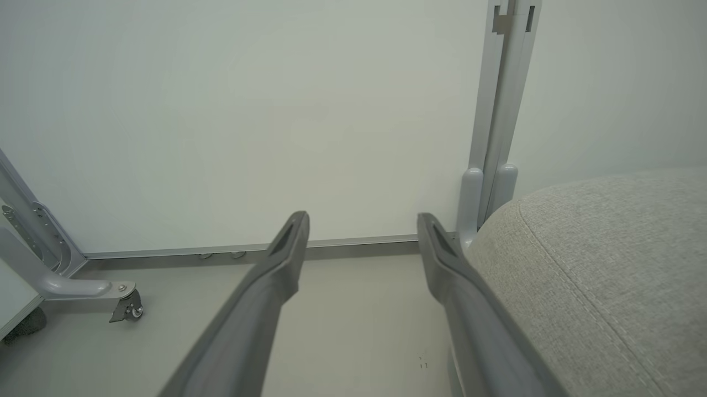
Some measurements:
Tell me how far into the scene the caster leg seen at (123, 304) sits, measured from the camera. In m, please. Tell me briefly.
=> Looks like 0.554 m.
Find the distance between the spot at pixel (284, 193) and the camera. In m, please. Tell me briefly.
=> Its depth is about 0.564 m.
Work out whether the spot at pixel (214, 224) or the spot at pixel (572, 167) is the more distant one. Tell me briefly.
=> It would be the spot at pixel (214, 224).
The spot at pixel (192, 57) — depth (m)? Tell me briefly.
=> Roughly 0.431 m from the viewpoint.
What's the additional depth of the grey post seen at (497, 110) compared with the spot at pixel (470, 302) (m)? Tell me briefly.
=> Close to 0.407 m.
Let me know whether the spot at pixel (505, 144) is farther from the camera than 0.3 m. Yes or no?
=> Yes.
